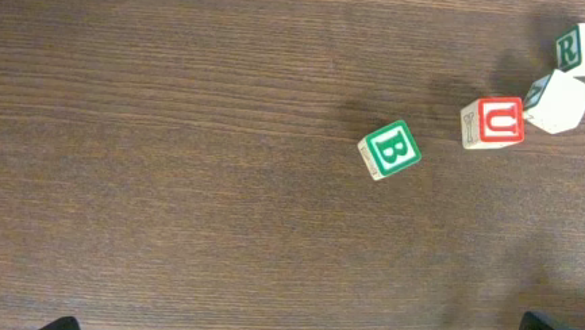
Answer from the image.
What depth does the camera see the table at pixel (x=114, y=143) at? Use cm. Close to 32.4 cm.
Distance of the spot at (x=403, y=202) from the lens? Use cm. Approximately 31.7 cm.
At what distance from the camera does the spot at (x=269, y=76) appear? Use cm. 32.9 cm, roughly.
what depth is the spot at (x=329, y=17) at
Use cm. It's roughly 33.4 cm from the lens.
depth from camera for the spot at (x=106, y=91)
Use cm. Roughly 32.8 cm.
